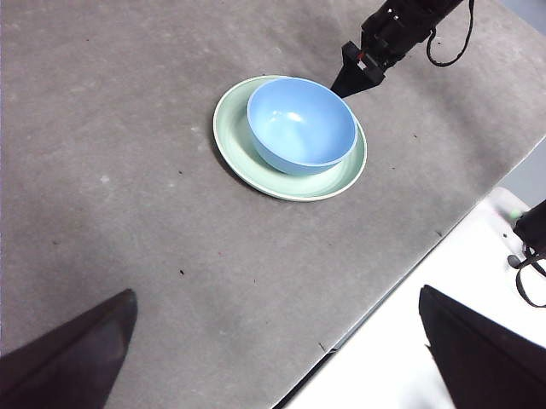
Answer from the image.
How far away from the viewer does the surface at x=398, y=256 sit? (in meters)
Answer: 0.465
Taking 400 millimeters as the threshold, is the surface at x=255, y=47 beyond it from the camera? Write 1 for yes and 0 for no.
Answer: 1
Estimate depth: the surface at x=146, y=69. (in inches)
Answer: 20.4
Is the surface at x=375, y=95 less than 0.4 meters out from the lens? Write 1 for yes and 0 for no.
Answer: 0
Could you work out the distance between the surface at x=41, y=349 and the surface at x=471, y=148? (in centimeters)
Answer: 62.5
